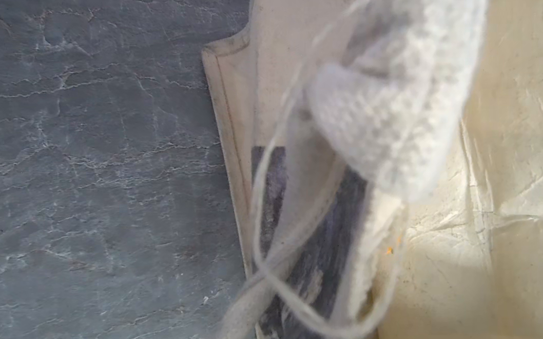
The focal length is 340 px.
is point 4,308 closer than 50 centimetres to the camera yes
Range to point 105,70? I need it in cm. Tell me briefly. Maybe 30 centimetres.
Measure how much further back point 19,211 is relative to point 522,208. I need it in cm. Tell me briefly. About 5 centimetres.
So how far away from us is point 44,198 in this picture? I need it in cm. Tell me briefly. Estimated at 28 centimetres.
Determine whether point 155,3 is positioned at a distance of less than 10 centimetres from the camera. no
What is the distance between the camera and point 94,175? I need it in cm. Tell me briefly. Looks like 29 centimetres.
